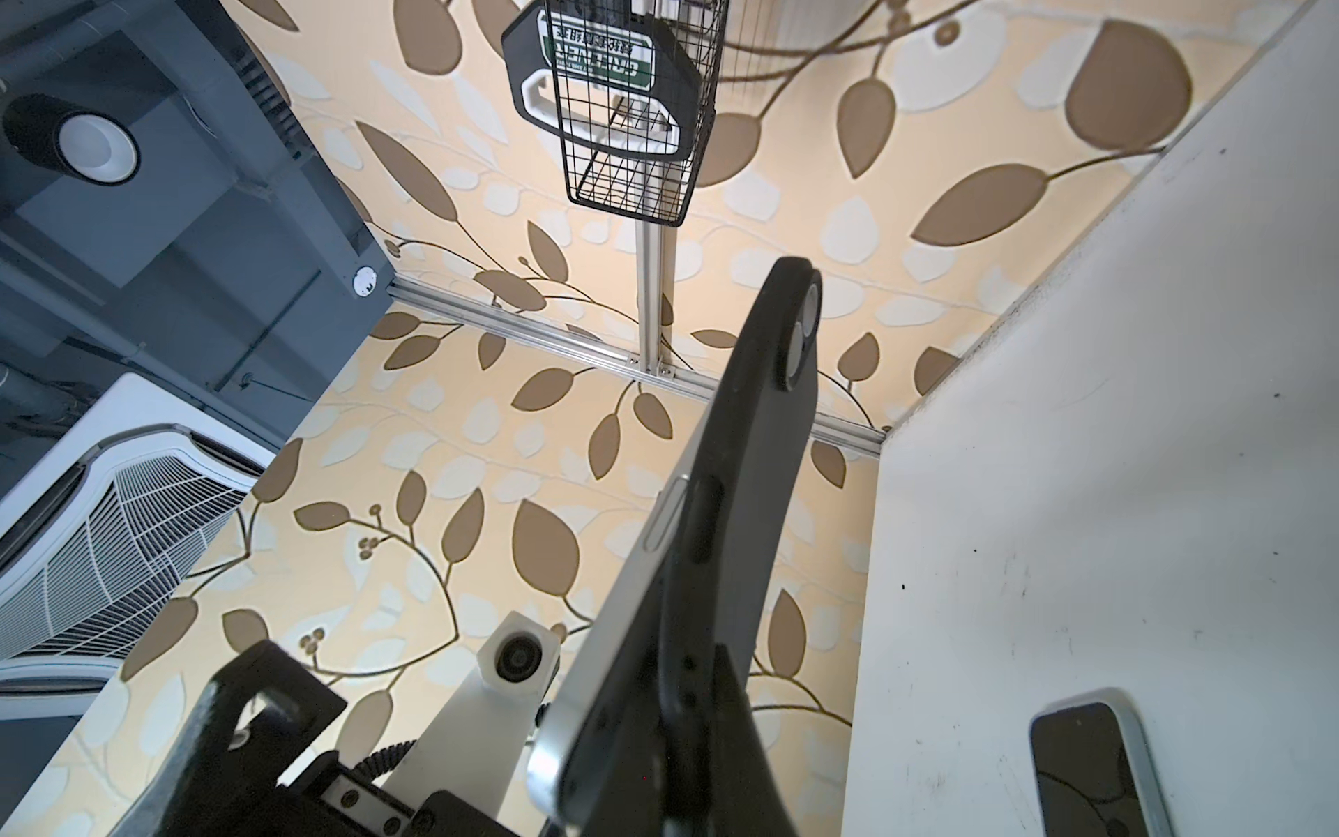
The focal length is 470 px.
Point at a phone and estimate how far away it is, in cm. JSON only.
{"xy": [1099, 792], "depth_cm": 25.2}
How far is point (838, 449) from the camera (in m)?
0.843
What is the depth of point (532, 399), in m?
0.846
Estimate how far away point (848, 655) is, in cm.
69.2
